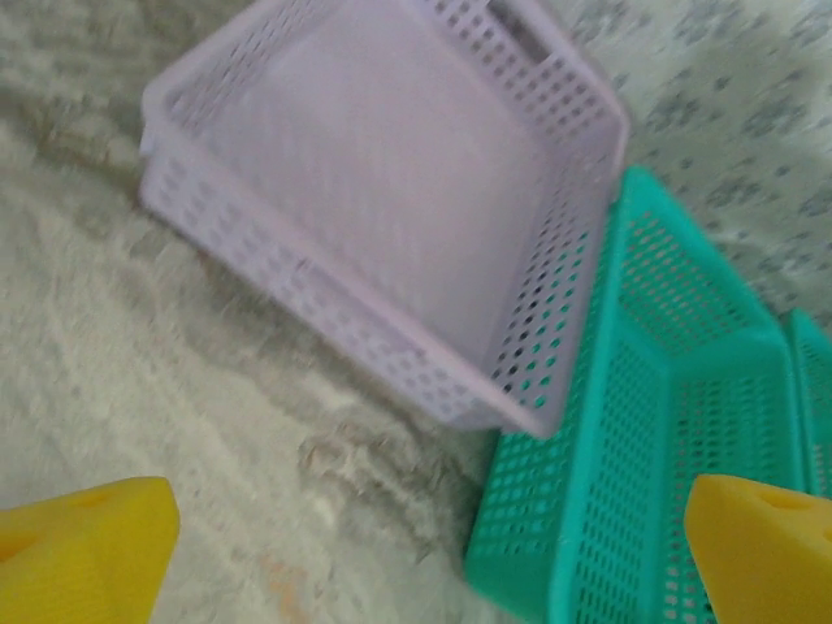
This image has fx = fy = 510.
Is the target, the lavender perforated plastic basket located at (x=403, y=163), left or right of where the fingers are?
left
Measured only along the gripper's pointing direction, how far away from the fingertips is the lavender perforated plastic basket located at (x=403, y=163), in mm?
323
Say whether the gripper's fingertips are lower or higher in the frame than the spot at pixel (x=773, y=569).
higher
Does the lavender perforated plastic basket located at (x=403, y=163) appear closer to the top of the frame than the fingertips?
yes
